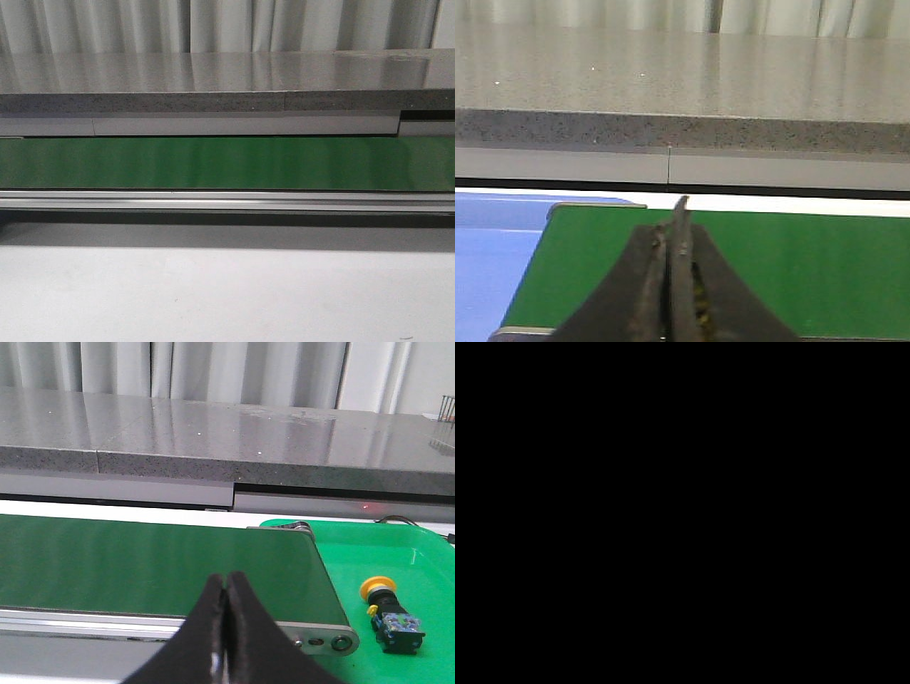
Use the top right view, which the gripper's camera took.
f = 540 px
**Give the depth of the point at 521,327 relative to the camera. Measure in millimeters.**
Approximately 313 mm.

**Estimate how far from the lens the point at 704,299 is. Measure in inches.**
Approximately 3.4 in.

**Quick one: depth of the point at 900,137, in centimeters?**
Approximately 61.8 cm.

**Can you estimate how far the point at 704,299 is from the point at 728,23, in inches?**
Approximately 41.5 in.

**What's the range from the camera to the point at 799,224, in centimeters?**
Approximately 43.9 cm.

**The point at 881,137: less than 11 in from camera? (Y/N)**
N.

